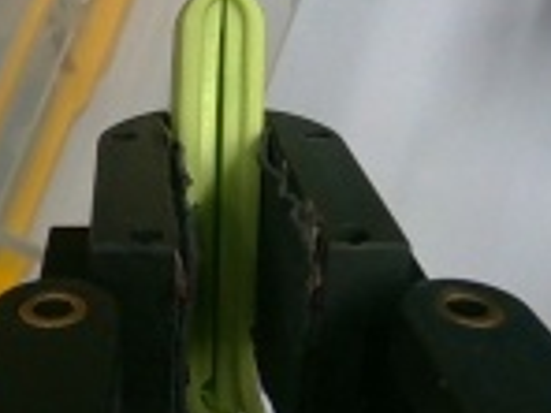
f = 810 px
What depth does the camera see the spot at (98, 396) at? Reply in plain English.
It's about 61 millimeters away.
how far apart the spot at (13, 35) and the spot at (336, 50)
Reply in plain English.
approx 202 millimeters
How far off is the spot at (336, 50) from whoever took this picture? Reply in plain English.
The spot at (336, 50) sits about 443 millimeters away.
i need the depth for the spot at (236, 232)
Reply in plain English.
Maybe 101 millimeters.
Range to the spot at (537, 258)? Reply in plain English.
Close to 430 millimeters.
